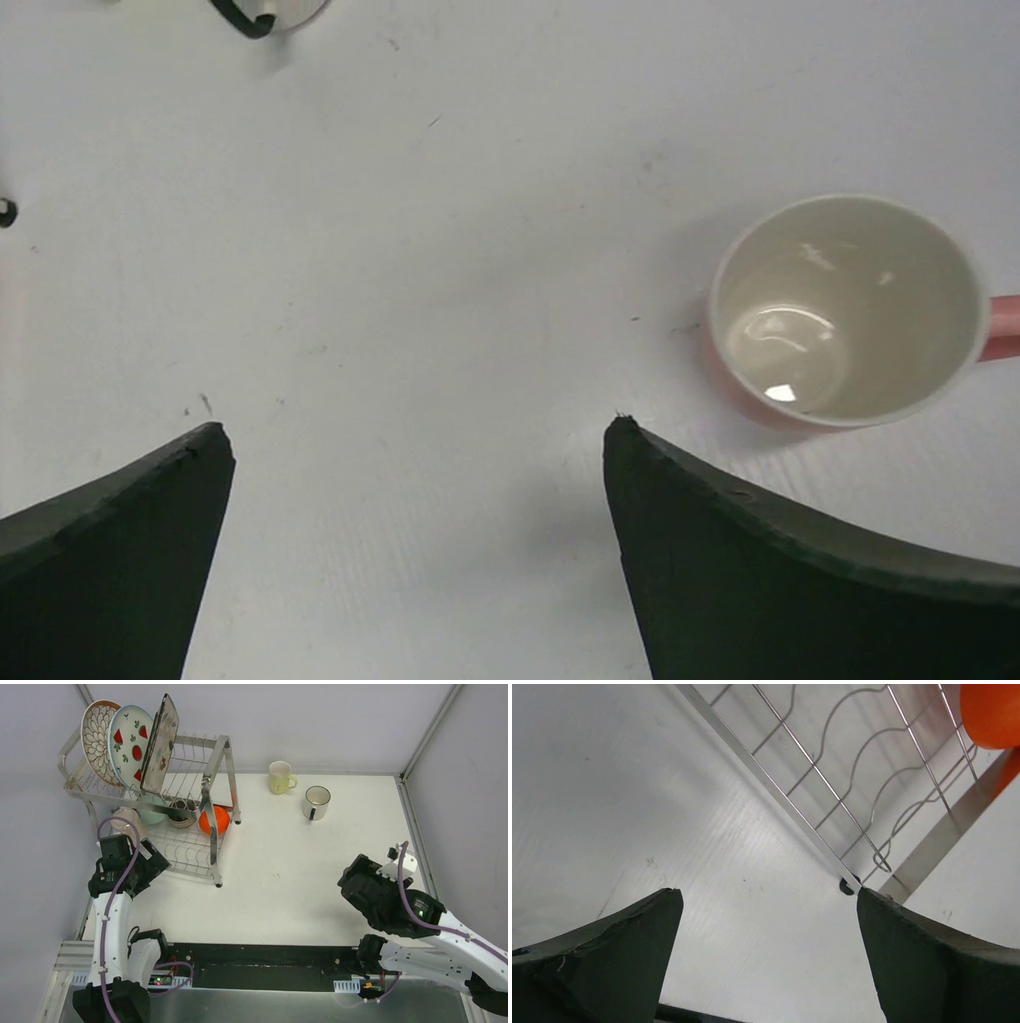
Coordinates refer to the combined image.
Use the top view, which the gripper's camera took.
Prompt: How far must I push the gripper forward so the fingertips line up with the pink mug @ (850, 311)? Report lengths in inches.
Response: Approximately 4.5 in

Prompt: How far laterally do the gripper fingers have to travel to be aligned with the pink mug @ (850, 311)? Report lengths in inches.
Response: Right 7.5 in

